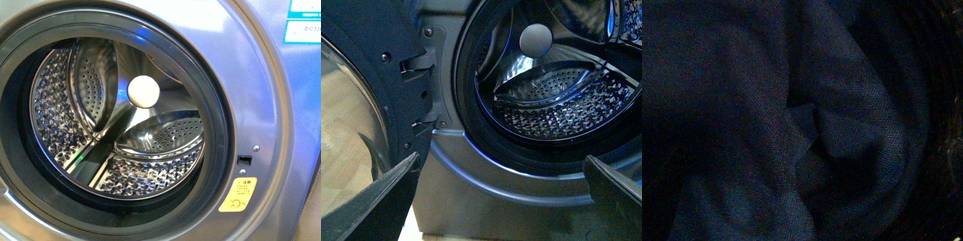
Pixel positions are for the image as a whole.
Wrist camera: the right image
**Question:** How much lateral travel brings the tool tip in line with the clothes at <723, 65>?
**Answer:** left by 2.9 cm

**Question:** Give me the depth of the clothes at <723, 65>.
**Answer:** about 11.7 cm

**Question:** up or down in the picture so the gripper points at the clothes at <723, 65>
**Answer:** up

